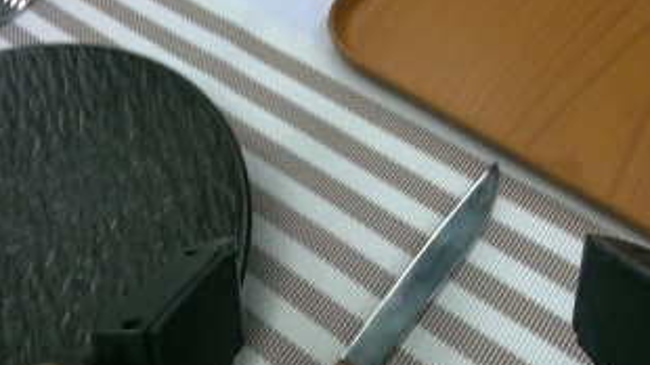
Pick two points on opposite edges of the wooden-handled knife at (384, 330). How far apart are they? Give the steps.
Real size ≈ 1.5 cm
Endpoints: (370, 320), (400, 343)
Size in pixels = sqrt((400 - 370)^2 + (343 - 320)^2) = 38 px
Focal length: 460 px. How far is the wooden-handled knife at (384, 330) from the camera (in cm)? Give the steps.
Distance = focal length * real size / size in pixels = 460 * 1.5 / 38 = 18.2 cm
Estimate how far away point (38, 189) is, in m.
0.209
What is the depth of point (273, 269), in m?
0.197
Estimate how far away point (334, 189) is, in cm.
21.1
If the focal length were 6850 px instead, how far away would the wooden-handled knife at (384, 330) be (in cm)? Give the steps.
Distance = focal length * real size / size in pixels = 6850 * 1.5 / 38 = 270.4 cm
